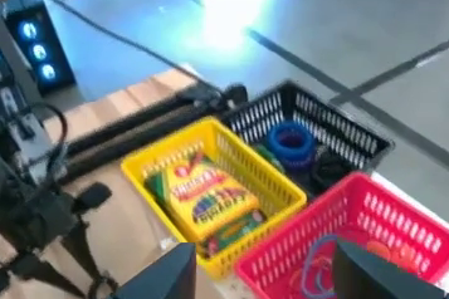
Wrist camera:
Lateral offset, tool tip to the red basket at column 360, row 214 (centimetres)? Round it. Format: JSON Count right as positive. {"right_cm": 11}
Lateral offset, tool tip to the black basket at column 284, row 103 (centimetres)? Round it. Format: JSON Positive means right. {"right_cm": 5}
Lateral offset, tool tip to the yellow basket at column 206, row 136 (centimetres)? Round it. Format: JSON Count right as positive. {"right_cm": -4}
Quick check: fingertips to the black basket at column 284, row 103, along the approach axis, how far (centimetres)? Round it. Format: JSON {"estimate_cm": 40}
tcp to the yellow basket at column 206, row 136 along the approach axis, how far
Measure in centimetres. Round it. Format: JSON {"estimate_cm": 34}
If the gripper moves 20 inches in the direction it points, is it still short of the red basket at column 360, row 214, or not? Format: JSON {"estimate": false}
